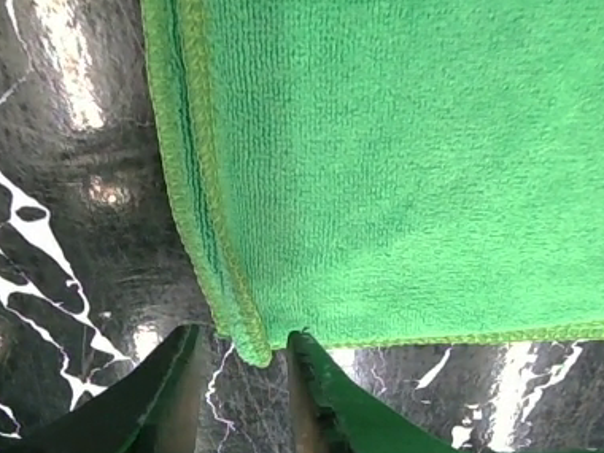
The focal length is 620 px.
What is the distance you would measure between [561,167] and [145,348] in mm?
125

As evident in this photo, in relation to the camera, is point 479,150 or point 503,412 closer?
point 479,150

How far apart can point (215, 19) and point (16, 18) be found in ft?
0.140

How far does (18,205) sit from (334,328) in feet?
0.306

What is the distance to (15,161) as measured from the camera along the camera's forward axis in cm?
14.6

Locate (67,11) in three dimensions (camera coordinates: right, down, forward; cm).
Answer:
(-5.0, -4.5, 13.0)

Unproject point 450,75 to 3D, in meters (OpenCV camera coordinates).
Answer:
(0.032, -0.033, 0.141)

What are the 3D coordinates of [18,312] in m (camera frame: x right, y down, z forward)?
(-0.081, 0.025, 0.170)

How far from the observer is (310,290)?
0.563 feet

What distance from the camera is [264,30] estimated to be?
0.431 ft

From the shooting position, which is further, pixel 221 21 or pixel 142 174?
pixel 142 174

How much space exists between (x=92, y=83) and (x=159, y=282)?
0.191ft

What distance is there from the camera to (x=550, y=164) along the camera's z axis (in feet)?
0.515

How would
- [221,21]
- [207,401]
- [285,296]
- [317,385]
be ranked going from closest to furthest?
1. [317,385]
2. [221,21]
3. [285,296]
4. [207,401]

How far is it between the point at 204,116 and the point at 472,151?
6.4 centimetres

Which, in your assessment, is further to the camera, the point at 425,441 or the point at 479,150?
the point at 479,150

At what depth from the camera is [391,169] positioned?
153 millimetres

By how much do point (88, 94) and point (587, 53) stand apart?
111 millimetres

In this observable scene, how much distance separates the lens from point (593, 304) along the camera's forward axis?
18.5 centimetres

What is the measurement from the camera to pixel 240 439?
0.695 ft

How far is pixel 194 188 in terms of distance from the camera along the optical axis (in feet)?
0.488

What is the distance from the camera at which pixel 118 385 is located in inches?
3.90

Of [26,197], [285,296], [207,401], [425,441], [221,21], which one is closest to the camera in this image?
[425,441]
